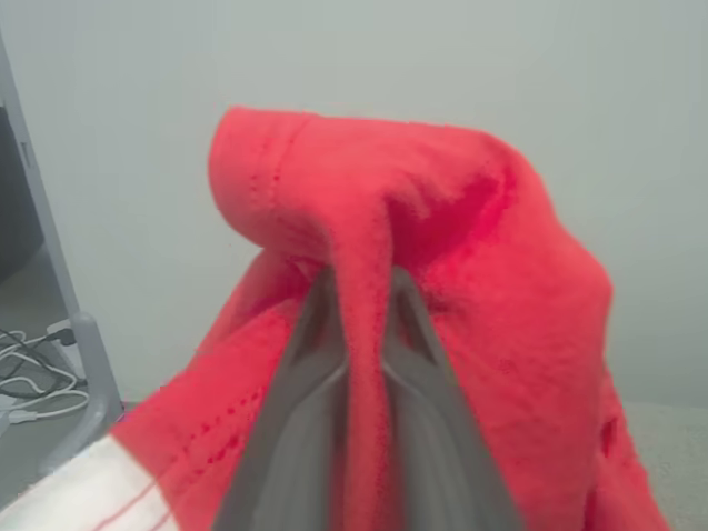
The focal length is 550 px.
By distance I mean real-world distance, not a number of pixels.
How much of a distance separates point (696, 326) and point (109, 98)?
28.24 inches

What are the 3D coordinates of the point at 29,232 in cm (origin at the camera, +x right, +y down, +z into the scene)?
(-88.8, -9.0, 152.3)

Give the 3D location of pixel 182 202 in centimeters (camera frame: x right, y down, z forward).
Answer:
(-20.9, -7.7, 67.8)

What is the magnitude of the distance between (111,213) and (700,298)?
0.705 meters

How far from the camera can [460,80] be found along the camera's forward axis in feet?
1.774

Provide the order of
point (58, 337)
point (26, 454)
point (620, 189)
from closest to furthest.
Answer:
point (620, 189) < point (26, 454) < point (58, 337)

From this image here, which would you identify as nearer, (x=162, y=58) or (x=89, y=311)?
(x=162, y=58)

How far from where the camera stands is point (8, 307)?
133.2 cm

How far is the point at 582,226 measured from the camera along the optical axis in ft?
1.902

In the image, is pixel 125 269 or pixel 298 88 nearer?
pixel 298 88

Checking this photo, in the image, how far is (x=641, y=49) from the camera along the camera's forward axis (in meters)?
0.492

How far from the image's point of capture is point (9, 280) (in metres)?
1.446

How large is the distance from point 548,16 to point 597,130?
0.408 feet

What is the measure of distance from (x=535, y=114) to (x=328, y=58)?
0.727 ft

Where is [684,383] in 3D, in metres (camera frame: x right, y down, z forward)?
(0.383, 0.138, 0.637)

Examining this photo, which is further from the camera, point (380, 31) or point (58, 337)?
point (58, 337)

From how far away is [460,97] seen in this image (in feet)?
1.798

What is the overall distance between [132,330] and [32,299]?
0.731m

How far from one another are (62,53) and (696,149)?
69.9cm

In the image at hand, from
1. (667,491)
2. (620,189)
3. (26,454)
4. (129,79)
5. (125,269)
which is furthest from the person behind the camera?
(26,454)

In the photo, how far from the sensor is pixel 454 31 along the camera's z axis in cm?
52.0

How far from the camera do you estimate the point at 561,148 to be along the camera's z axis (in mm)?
548

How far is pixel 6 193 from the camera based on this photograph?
4.592 ft
